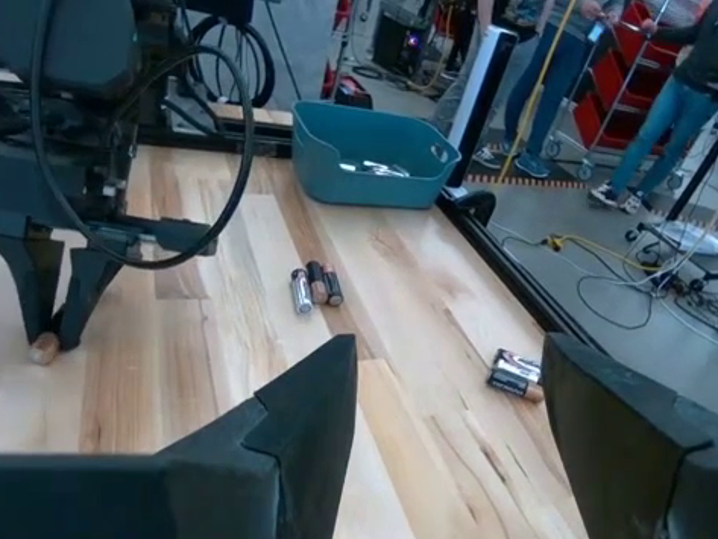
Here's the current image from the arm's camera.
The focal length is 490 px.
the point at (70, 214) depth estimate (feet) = 0.9
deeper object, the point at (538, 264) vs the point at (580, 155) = point at (580, 155)
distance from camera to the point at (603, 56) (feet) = 11.8
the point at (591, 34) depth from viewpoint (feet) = 10.5
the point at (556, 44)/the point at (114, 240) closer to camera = point at (114, 240)
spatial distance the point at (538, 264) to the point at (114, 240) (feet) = 7.8
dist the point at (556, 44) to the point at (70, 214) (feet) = 11.4
